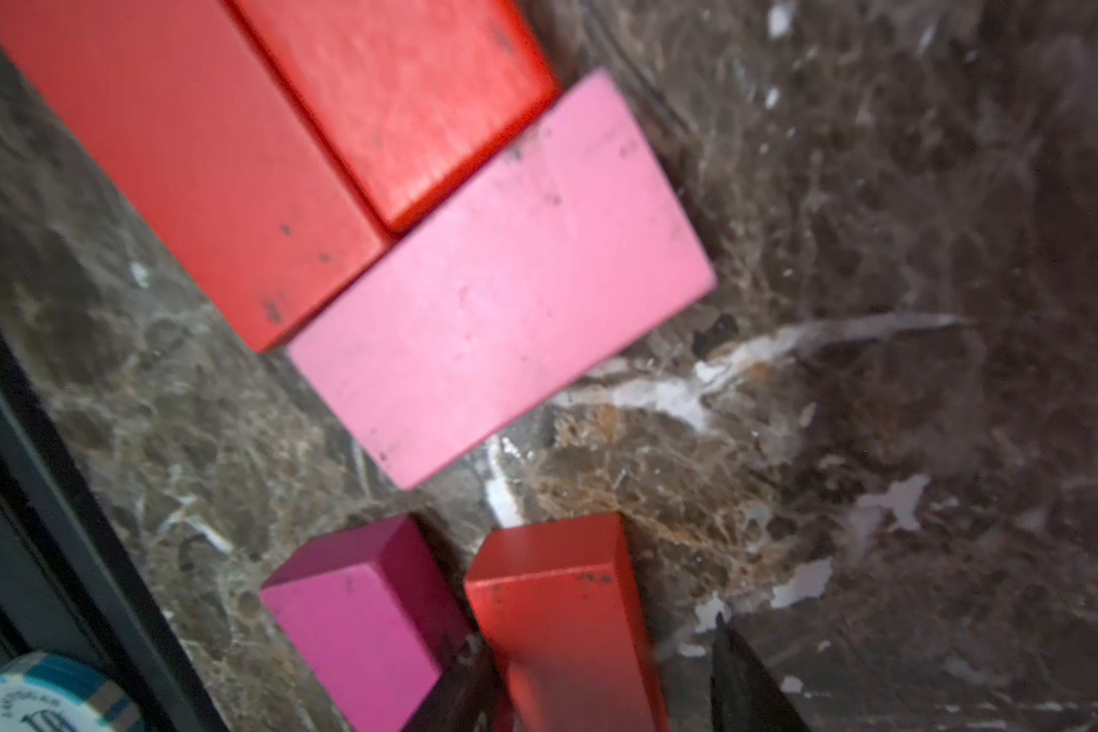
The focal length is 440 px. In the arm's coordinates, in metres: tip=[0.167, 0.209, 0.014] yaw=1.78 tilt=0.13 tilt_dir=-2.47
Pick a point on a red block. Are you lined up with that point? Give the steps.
Red block: at (568, 662)
Spot straight below the gripper: (602, 650)
Offset right in the image ≈ -0.006 m
Offset up in the image ≈ 0.005 m (as if seen from straight overhead; perspective puts the point's pixel below the landing spot)
Image right, in the arm's axes = (cos(yaw), sin(yaw)) = (cos(1.78), sin(1.78)) = (-0.208, 0.978)
Image up, in the arm's axes = (-sin(yaw), cos(yaw)) = (-0.978, -0.208)
Move = offset right × image right + offset up × image up = -0.006 × (-0.208, 0.978) + 0.005 × (-0.978, -0.208) = (-0.004, -0.007) m
Goal = tip + move = (0.167, 0.209) + (-0.004, -0.007) = (0.163, 0.202) m
Distance to move = √((-0.004)² + (-0.007)²) = 0.008 m
Lined up (within 0.02 m)? 0.008 < 0.02, so yes
